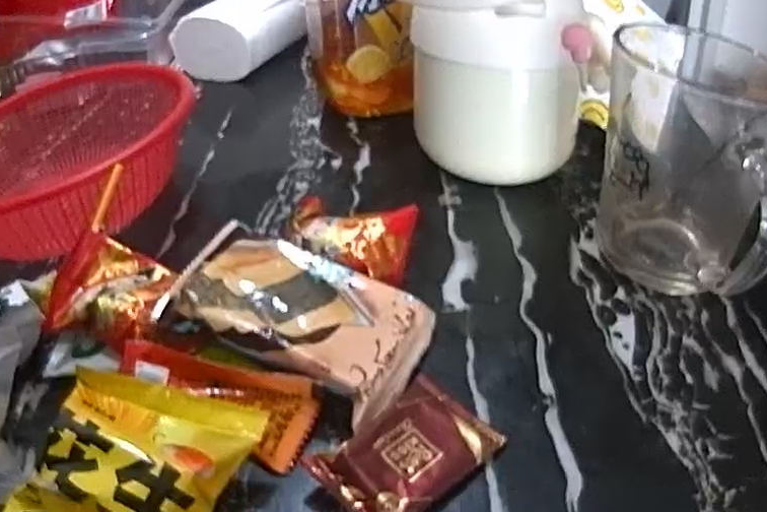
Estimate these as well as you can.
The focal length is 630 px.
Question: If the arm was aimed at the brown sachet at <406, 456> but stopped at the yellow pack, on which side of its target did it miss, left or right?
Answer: Left

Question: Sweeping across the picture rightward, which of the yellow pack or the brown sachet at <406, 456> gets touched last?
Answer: The brown sachet

